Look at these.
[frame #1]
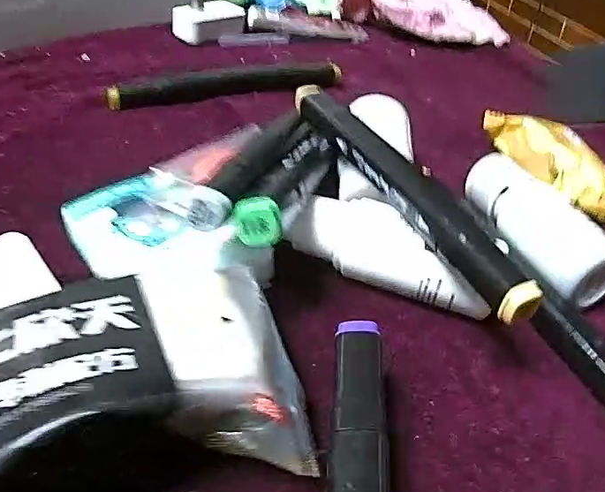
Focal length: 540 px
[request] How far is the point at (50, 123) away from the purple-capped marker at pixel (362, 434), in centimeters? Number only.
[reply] 26.7
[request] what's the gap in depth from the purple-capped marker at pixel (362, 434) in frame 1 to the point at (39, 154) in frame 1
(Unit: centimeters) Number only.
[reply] 14.1
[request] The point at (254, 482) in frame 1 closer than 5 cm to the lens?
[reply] no
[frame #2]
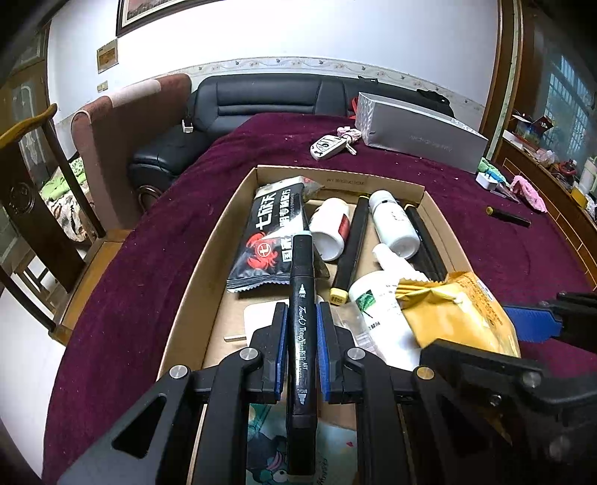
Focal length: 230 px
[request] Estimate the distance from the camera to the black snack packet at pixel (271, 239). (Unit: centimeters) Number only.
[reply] 15.9
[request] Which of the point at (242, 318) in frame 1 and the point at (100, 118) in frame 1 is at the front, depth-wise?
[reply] point at (242, 318) in frame 1
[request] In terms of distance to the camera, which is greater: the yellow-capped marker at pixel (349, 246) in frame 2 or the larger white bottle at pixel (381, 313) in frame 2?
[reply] yellow-capped marker
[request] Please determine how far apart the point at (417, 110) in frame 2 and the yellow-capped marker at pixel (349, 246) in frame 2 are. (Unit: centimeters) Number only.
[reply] 53.9
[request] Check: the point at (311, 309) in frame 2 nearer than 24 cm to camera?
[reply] yes
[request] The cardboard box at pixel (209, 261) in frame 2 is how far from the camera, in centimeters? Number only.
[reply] 14.8
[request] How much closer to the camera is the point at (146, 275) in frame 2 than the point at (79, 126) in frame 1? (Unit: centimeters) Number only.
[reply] 13.0
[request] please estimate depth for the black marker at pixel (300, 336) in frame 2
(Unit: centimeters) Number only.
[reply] 10.3
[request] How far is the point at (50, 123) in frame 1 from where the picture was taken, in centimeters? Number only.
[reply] 29.4
